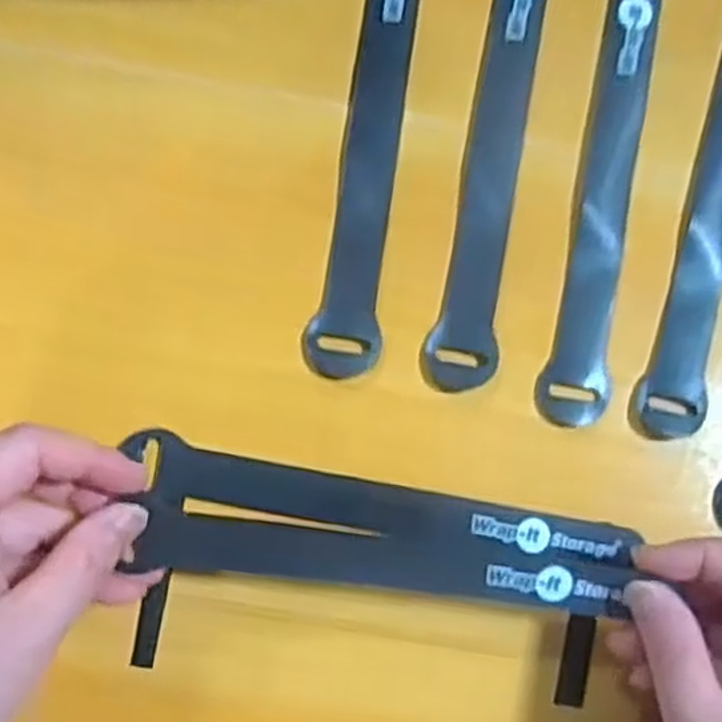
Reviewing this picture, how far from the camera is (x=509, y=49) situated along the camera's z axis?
14.83 inches

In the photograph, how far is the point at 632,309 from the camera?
0.35 metres

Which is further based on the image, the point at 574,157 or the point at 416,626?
the point at 574,157

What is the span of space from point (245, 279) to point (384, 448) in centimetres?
8.4

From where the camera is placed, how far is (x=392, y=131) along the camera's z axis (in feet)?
1.20

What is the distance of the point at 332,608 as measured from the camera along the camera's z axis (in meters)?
0.33

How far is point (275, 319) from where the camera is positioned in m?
0.35

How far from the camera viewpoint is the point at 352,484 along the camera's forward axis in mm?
336

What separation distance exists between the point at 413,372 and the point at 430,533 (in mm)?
62

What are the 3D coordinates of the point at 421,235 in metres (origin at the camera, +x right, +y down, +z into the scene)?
(0.024, -0.045, 0.356)

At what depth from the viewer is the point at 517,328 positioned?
348mm

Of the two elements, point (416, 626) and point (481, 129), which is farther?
point (481, 129)

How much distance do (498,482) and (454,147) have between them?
0.13 meters

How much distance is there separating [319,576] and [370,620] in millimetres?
27

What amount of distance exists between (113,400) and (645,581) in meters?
0.20

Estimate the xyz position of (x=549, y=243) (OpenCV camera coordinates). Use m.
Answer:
(0.074, -0.043, 0.358)

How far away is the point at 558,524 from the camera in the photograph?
1.090 ft

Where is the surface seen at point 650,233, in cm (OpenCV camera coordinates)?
(11.4, -4.7, 36.1)

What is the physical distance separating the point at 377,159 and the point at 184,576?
177mm

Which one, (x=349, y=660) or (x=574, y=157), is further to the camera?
(x=574, y=157)

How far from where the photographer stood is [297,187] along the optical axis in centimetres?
36.0
